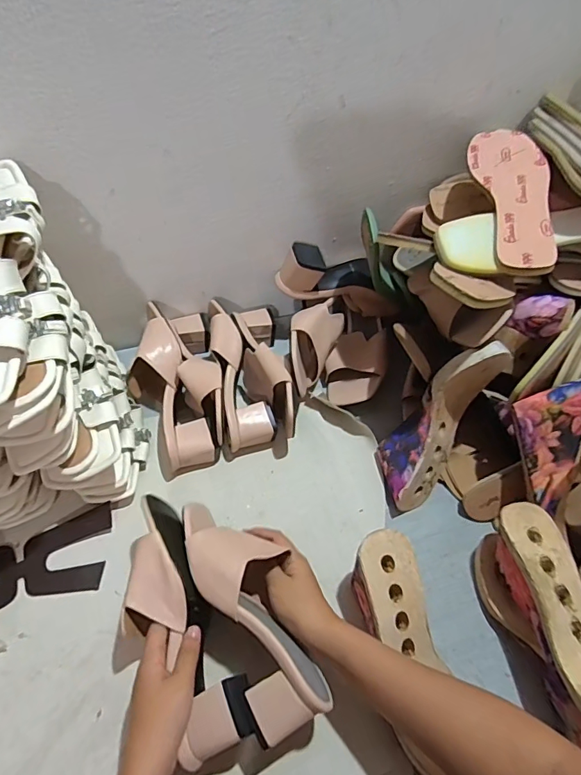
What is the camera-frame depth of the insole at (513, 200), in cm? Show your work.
Edge pixels: (497, 129), (542, 273)
Physical size across the line of sight ≈ 17.5 cm
Size in the image = √((542 − 497)² + (273 − 129)²) = 151 px
Focal length ≈ 450 px
Distance from the camera = focal length × physical size ÷ size in the image = 450 × 17.5 ÷ 151 = 52.2 cm
